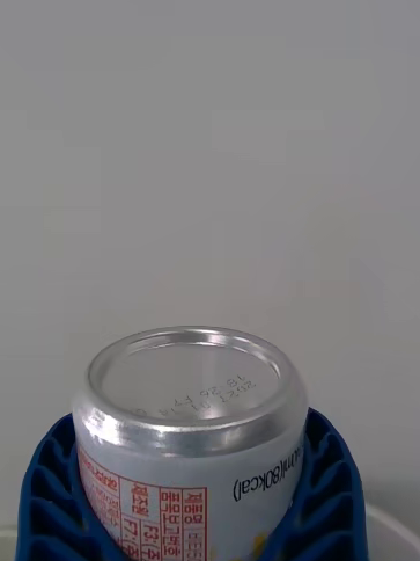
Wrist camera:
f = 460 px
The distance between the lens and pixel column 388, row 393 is 26.5 centimeters.
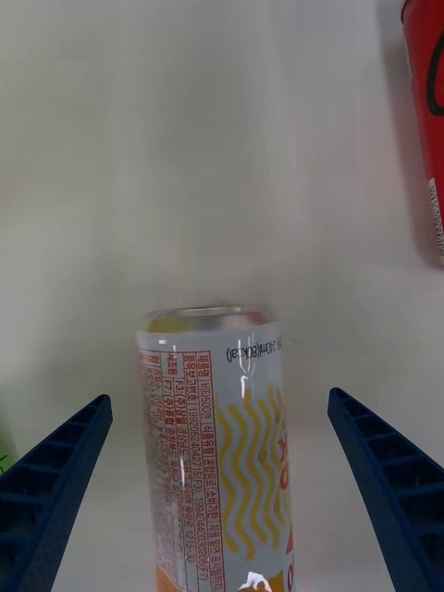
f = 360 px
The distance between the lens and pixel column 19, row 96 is 16.1 centimeters.
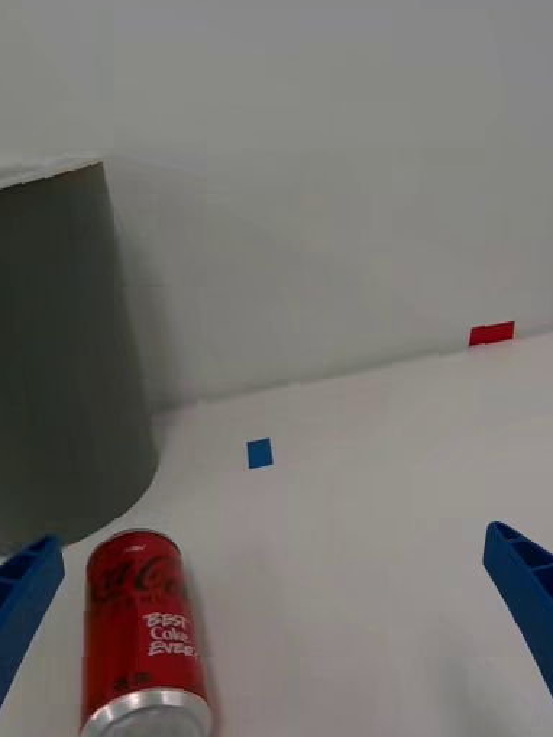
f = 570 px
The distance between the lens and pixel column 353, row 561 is 32.8 centimeters.
